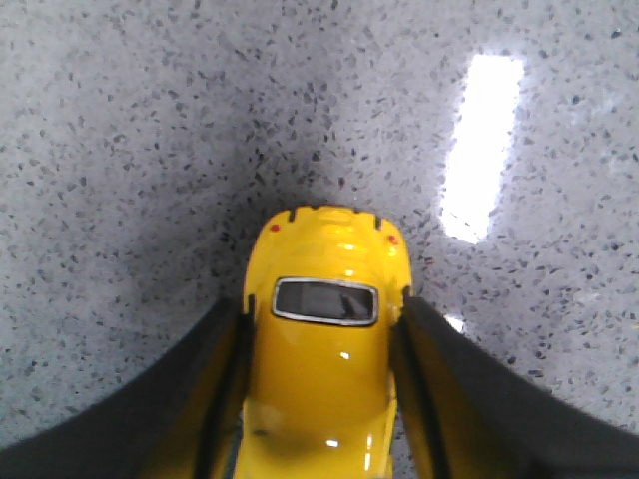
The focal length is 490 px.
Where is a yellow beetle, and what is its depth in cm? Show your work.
Location: (326, 281)
Edge pixels: (255, 341), (389, 347)
Apparent size = √((389 - 255)² + (347 - 341)²) = 134 px
Actual size ≈ 3.2 cm
Distance from the camera = focal length · actual size / apparent size = 490 · 3.2 / 134 = 11.7 cm
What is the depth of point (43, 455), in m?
0.060
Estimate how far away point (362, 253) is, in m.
0.120
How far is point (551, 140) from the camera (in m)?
0.141
